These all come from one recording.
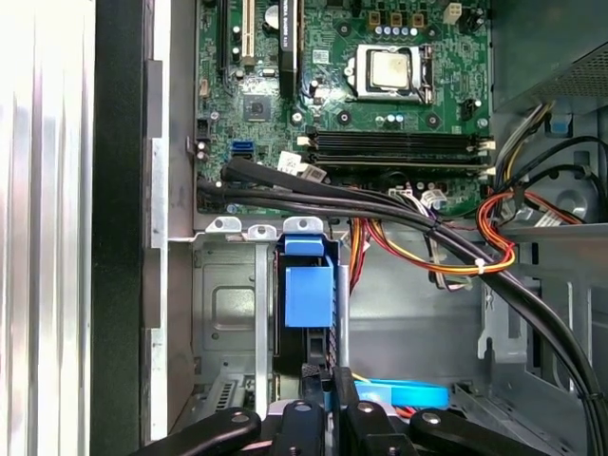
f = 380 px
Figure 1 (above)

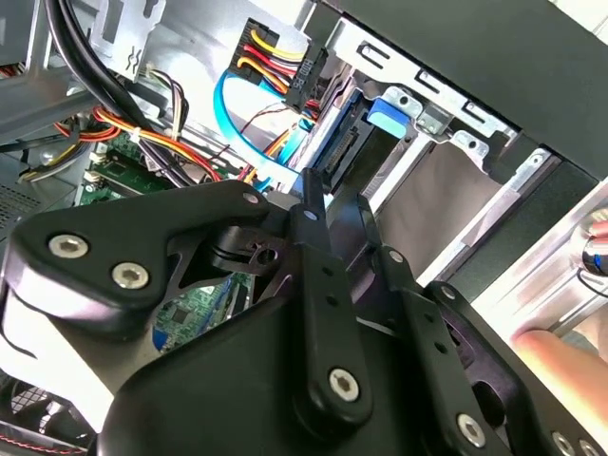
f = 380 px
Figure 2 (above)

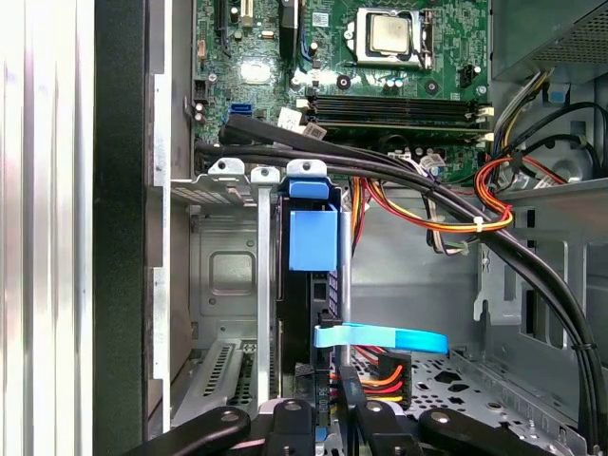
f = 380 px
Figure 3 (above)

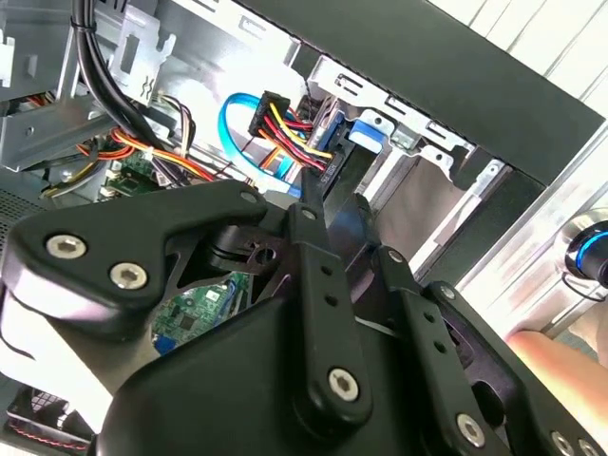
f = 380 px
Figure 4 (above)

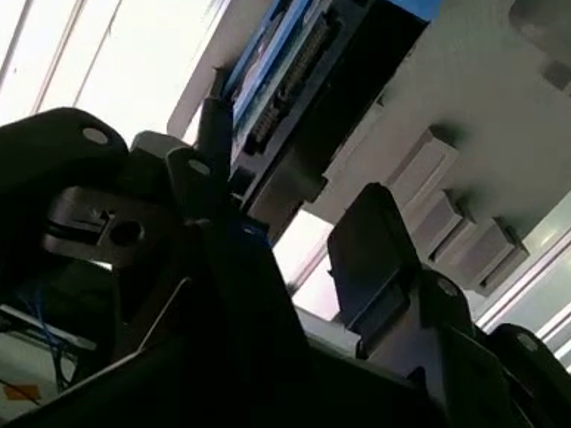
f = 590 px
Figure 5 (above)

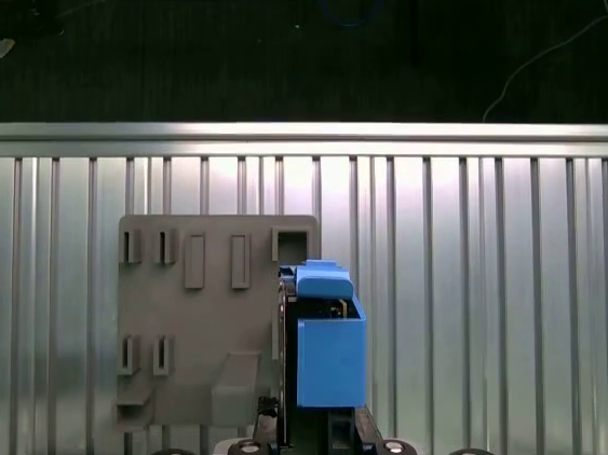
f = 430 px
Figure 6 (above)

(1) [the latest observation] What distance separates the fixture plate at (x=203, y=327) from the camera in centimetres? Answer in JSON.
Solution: {"estimate_cm": 43.2}
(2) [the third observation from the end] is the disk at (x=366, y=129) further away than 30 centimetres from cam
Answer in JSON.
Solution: {"estimate": false}
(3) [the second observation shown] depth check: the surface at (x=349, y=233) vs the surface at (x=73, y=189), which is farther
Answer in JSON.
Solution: {"estimate": "surface at (x=73, y=189)"}
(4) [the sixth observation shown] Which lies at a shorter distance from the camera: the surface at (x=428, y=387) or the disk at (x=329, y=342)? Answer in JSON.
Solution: {"estimate": "disk at (x=329, y=342)"}
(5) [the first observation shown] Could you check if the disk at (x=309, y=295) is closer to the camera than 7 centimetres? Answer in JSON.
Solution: {"estimate": false}
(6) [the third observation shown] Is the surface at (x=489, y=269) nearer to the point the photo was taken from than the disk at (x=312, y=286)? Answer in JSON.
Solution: {"estimate": false}
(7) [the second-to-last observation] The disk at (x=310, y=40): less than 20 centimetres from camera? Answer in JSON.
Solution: {"estimate": true}
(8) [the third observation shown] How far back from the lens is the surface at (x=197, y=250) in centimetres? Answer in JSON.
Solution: {"estimate_cm": 31.1}
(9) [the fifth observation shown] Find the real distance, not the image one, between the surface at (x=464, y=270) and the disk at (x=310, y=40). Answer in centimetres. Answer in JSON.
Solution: {"estimate_cm": 22.9}
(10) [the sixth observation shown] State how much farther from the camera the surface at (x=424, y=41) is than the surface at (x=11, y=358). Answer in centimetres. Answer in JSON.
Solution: {"estimate_cm": 84.2}
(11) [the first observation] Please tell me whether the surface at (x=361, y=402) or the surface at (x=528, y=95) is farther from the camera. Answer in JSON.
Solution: {"estimate": "surface at (x=528, y=95)"}
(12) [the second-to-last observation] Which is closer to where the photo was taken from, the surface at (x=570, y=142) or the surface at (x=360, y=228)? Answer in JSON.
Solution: {"estimate": "surface at (x=360, y=228)"}
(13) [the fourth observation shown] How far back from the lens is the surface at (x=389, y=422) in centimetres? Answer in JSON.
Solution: {"estimate_cm": 7.0}
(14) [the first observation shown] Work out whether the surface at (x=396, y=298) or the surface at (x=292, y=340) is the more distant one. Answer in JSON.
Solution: {"estimate": "surface at (x=396, y=298)"}
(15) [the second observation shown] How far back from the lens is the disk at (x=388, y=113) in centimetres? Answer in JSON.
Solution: {"estimate_cm": 15.4}
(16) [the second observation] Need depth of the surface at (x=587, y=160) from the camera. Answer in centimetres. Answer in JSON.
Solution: {"estimate_cm": 14.4}
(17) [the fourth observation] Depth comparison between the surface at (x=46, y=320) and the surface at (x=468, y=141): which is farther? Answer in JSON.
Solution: {"estimate": "surface at (x=468, y=141)"}
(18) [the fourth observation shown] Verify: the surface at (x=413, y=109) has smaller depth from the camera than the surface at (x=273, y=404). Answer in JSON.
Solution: {"estimate": false}
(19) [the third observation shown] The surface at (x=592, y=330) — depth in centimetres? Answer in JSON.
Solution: {"estimate_cm": 26.7}
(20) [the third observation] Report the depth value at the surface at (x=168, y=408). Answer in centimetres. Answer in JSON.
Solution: {"estimate_cm": 15.0}
